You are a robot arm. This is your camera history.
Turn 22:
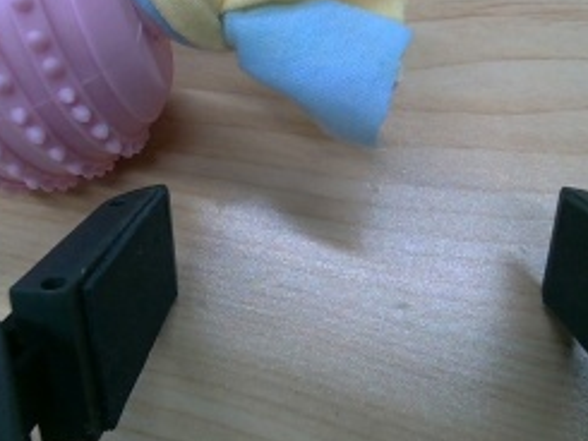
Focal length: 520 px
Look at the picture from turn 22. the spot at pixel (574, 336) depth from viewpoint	8.5 cm
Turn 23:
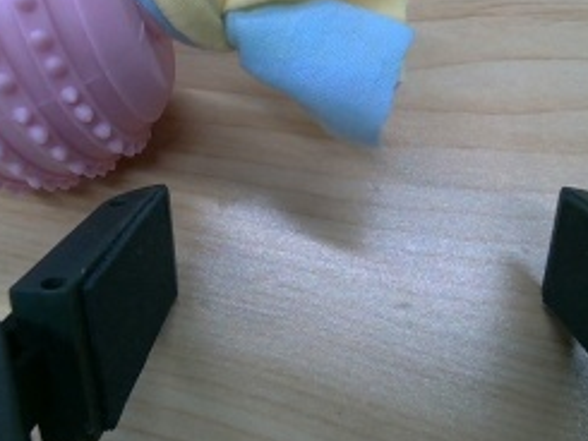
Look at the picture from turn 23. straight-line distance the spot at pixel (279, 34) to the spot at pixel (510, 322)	6.6 cm
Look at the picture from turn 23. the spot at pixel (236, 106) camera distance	12.1 cm
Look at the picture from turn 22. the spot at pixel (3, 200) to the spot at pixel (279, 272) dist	6.2 cm
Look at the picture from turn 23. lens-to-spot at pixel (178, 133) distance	11.9 cm
